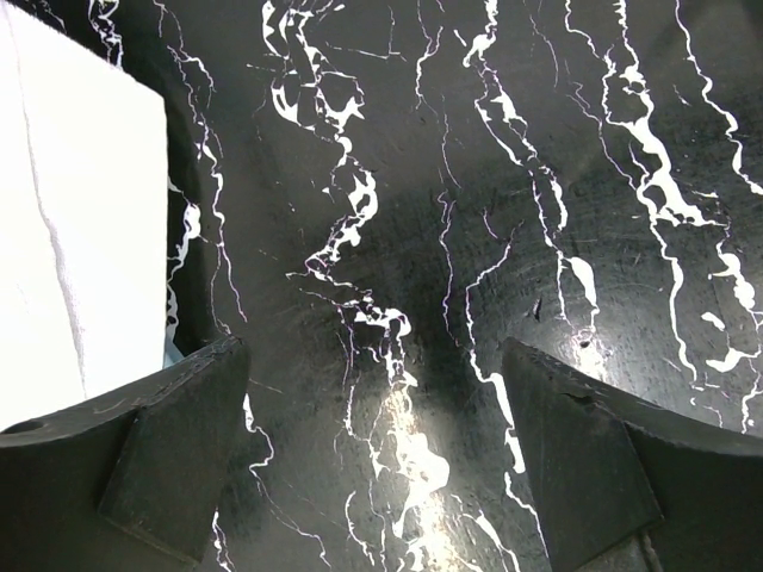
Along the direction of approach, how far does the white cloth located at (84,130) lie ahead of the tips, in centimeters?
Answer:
Estimated 13.7 cm.
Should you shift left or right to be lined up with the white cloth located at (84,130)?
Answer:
Left, I think.
